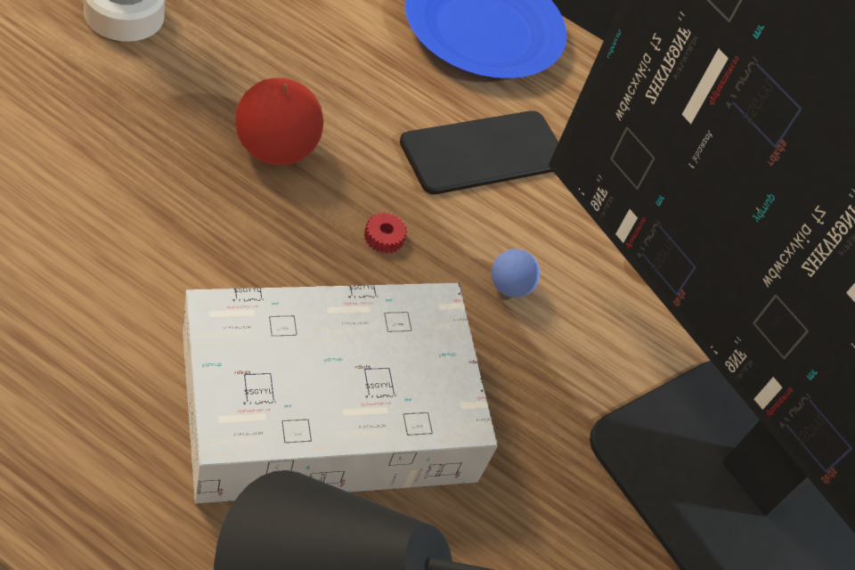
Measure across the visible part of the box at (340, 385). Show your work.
Actual size: about 22.2 cm
Edge pixels: (187, 396), (480, 375)
Apparent size = sqrt((480 - 187)^2 + (396 - 375)^2) = 294 px
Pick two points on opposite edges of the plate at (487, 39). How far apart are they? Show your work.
Actual size: about 16.0 cm
Edge pixels: (419, 39), (565, 39)
Apparent size = 565 - 419 = 146 px
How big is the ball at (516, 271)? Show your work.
Actual size: about 4.1 cm
Edge pixels: (498, 290), (532, 256)
Apparent size = sqrt((532 - 498)^2 + (290 - 256)^2) = 48 px
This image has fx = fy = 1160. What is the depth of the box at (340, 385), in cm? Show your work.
Distance = focal length * actual size / apparent size = 1160 * 22.2 / 294 = 87.6 cm
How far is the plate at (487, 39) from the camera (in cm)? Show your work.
Distance = focal length * actual size / apparent size = 1160 * 16.0 / 146 = 127.1 cm
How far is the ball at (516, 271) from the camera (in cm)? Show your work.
Distance = focal length * actual size / apparent size = 1160 * 4.1 / 48 = 99.1 cm
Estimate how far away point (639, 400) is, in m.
0.978
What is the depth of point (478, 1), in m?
1.247
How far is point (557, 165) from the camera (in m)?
0.986
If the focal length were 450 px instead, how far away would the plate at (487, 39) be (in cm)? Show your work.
Distance = focal length * actual size / apparent size = 450 * 16.0 / 146 = 49.3 cm
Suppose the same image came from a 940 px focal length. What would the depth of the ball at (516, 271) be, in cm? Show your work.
Distance = focal length * actual size / apparent size = 940 * 4.1 / 48 = 80.3 cm
